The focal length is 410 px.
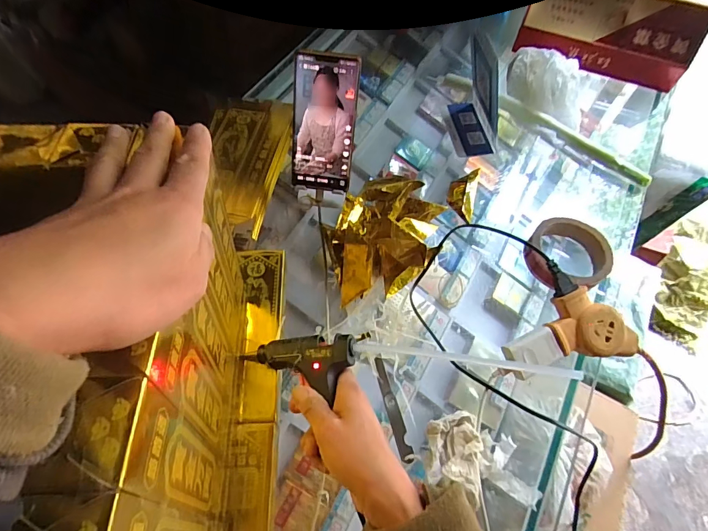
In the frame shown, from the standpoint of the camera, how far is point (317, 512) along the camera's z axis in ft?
1.654

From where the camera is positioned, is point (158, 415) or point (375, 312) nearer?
point (158, 415)

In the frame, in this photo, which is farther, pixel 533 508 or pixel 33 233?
pixel 533 508

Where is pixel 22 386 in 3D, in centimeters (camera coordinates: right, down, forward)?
(-9.4, 3.4, 11.6)

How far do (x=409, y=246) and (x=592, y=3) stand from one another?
55.9 cm

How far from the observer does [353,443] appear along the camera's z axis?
30.9cm

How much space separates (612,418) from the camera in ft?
2.160

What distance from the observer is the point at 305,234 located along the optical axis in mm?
643

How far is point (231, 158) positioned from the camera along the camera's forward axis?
0.556 meters

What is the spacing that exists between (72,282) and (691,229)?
163.3cm

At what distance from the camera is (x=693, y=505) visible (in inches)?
45.08

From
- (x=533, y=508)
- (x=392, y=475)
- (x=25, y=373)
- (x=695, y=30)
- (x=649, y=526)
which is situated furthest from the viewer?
(x=649, y=526)

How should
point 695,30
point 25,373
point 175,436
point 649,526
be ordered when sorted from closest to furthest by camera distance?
point 25,373 → point 175,436 → point 695,30 → point 649,526

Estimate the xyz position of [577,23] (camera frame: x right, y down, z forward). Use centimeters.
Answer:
(37.8, -40.9, 69.4)

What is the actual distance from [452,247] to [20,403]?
25.54 inches

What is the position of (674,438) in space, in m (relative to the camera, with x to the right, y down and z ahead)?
(0.937, 0.508, 1.202)

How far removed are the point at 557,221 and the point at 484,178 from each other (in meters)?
0.279

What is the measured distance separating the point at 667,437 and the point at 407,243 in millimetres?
1244

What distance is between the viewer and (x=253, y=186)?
0.530m

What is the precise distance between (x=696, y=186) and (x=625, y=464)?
1.493 feet

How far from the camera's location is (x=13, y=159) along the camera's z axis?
0.791ft

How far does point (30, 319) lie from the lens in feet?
0.416

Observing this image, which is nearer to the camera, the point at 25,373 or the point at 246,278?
the point at 25,373
